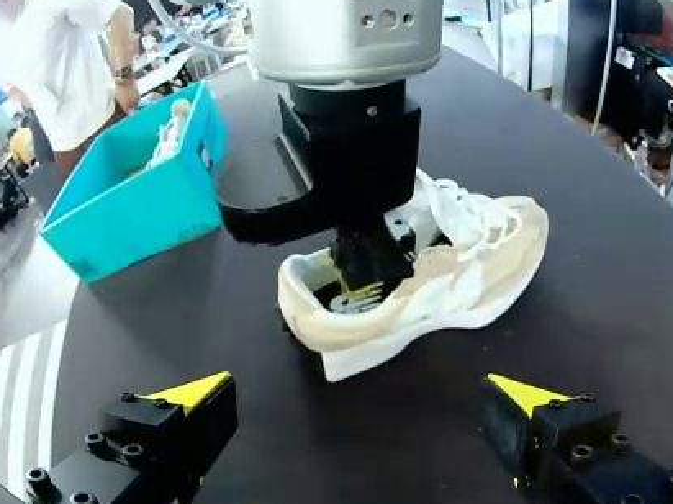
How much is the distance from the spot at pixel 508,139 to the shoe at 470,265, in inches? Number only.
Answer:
13.2
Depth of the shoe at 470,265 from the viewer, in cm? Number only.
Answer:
27.7
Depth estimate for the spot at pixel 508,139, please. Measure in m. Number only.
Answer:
0.493
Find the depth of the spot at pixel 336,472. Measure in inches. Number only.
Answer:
10.1
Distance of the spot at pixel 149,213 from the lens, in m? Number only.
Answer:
0.456
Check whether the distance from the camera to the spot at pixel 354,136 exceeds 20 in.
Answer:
No
